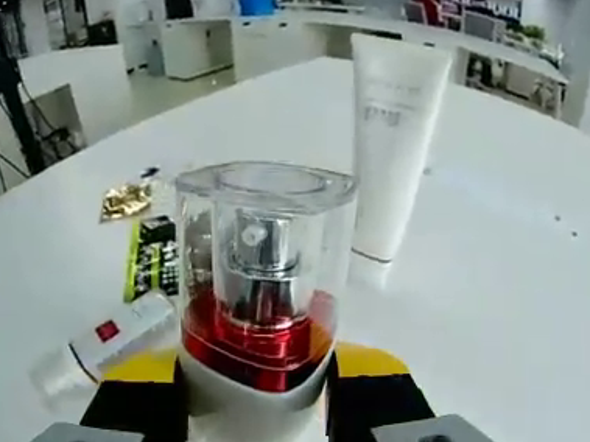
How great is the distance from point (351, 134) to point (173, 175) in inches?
10.57

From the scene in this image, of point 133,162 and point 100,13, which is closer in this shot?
point 133,162

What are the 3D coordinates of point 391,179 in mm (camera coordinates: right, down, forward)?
(62, -26, 204)

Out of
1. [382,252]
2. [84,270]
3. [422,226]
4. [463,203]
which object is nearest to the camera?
[382,252]

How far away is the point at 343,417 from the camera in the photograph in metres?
0.07

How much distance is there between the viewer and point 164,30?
3.07m

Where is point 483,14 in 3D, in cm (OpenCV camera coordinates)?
(215.7, -218.8, 265.4)

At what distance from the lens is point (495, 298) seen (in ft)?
0.81

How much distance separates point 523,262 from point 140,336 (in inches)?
13.77

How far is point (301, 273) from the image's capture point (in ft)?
0.23

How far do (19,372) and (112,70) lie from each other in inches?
78.50

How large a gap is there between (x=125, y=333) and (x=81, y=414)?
71mm

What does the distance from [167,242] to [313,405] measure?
244 mm

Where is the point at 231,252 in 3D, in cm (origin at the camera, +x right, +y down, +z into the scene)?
(-1.3, 0.7, 6.9)

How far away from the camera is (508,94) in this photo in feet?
11.41

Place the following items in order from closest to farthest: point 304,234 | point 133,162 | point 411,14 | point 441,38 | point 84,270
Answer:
point 304,234
point 84,270
point 133,162
point 441,38
point 411,14

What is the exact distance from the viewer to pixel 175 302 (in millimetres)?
238

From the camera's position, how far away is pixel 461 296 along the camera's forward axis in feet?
0.82

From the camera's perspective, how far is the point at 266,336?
0.240ft

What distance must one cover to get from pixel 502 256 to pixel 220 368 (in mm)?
312

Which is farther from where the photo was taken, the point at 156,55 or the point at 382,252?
the point at 156,55

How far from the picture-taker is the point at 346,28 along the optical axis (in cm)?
272.5

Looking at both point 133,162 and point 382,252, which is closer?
point 382,252
